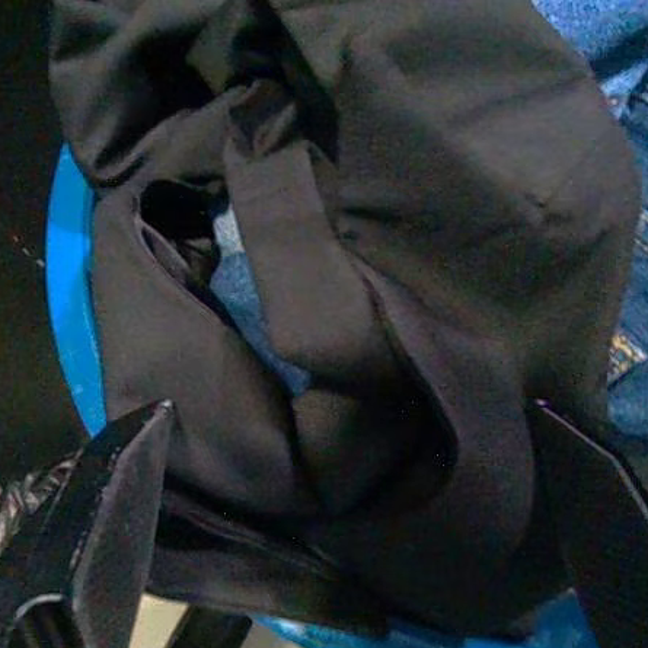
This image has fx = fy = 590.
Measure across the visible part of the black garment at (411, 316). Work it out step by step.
Physical span ≈ 10.7 cm
Endpoints: (96, 316), (615, 316)
Span in the image = 615 - 96 = 519 px
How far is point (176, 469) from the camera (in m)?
0.12
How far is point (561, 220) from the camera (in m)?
0.10
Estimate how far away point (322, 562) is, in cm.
13.2
